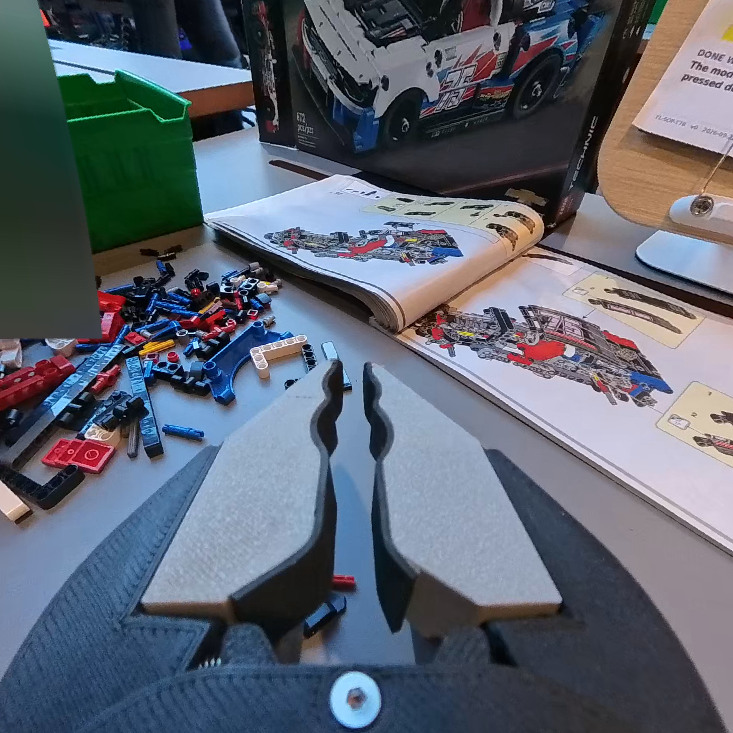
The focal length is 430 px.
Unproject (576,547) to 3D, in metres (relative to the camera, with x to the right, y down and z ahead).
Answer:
(0.036, 0.032, 0.072)

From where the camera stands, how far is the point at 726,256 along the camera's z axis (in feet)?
1.299

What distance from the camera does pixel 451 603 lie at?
6.2 cm

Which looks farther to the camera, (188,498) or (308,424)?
(308,424)

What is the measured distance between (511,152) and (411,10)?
16.5 cm

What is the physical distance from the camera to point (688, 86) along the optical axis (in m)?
0.303

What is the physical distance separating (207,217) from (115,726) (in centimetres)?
47.1

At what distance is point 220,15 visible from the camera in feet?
6.714

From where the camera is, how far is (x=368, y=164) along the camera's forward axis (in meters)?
0.557

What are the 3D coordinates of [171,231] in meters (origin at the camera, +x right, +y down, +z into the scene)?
(-0.194, -0.129, 0.429)

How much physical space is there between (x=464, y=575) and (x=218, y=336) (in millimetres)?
258

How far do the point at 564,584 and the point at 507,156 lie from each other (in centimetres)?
45.3

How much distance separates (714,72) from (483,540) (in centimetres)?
36.7

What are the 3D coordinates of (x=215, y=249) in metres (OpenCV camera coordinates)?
(-0.141, -0.104, 0.403)

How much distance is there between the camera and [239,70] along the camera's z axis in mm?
773

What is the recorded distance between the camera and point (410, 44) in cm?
46.0

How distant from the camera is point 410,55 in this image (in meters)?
0.463

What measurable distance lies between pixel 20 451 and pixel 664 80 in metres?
0.452

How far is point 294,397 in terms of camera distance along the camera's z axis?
11.3 cm
